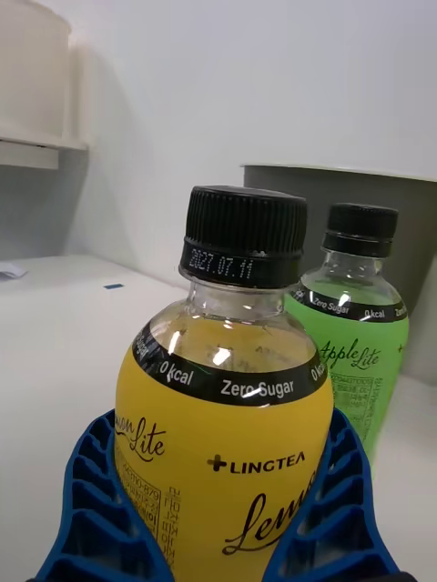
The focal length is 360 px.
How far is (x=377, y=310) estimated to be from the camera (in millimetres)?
153

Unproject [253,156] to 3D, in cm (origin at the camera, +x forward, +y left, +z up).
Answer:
(50.2, -5.1, 19.1)

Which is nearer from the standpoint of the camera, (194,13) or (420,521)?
(420,521)

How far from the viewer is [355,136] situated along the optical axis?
41.3cm

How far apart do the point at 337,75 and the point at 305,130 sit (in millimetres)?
67

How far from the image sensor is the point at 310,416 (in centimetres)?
9.7

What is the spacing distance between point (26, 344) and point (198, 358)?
405 mm

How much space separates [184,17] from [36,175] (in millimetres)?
560

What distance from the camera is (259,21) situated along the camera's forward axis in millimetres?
451

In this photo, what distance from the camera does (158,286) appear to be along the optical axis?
0.674 meters

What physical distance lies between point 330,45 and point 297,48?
1.70 inches

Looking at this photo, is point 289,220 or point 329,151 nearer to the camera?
point 289,220

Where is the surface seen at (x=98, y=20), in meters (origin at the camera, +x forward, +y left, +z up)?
(0.637, 0.214, 0.490)

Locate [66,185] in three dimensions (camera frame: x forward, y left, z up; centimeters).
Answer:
(81.6, 34.5, 24.6)

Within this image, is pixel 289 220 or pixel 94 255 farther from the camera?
pixel 94 255

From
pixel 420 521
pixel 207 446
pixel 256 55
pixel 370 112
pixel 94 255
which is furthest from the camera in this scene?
pixel 94 255

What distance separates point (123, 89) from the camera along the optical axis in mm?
634

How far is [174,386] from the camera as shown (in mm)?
91

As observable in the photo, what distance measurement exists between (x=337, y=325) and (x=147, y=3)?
0.641 metres

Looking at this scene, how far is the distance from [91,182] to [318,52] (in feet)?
1.683

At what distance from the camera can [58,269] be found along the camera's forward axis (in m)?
0.733

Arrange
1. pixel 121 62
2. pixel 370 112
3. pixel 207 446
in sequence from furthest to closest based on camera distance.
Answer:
pixel 121 62
pixel 370 112
pixel 207 446

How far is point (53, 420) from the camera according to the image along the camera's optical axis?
0.307 metres
